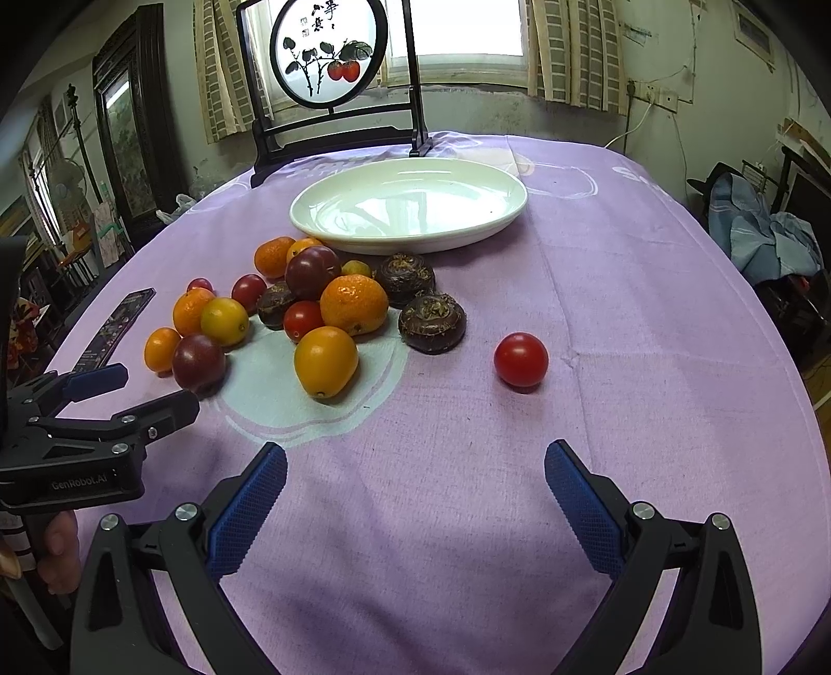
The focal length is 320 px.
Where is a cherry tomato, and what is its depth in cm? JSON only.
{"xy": [520, 357], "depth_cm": 16.2}
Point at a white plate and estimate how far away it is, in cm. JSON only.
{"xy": [416, 204], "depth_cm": 34.1}
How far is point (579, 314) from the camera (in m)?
0.206
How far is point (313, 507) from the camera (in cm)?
13.7
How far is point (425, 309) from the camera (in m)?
0.196
